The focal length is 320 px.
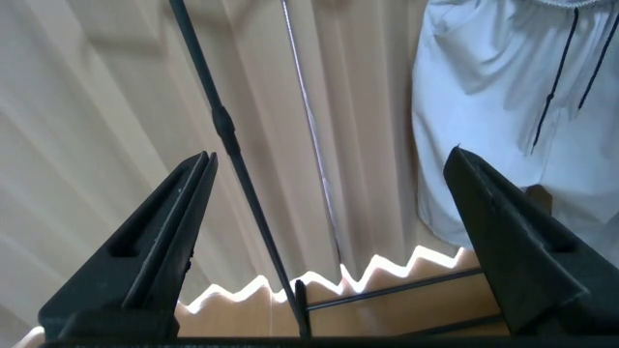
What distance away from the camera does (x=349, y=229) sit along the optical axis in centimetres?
104.8

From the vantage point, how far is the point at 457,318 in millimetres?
1048

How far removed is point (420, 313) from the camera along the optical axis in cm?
108.4

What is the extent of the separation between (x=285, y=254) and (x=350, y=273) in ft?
0.859

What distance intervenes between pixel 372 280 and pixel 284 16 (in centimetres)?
96.7

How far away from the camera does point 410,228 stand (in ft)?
3.606

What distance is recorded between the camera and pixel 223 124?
0.566 meters

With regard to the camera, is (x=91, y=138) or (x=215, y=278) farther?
(x=215, y=278)

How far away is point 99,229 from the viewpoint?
38.33 inches

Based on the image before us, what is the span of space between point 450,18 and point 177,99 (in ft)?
2.053

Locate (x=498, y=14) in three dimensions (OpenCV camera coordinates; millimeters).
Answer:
(392, -322, 642)

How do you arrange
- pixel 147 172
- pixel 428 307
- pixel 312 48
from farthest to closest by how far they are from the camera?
pixel 428 307, pixel 147 172, pixel 312 48

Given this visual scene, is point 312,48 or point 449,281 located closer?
point 312,48

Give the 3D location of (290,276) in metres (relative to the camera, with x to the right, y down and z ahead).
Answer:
(-0.059, 0.403, 1.235)

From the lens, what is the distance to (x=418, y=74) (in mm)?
714

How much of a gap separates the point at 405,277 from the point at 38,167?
3.928 ft

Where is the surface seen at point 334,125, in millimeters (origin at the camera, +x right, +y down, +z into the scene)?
(71, -120, 794)

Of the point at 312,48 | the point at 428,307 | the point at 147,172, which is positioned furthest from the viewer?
the point at 428,307

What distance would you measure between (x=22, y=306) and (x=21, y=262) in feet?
1.106

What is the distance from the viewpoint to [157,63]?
0.688 metres

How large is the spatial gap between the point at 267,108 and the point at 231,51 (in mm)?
155

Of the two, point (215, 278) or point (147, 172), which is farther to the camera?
point (215, 278)

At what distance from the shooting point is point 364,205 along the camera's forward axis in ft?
3.367
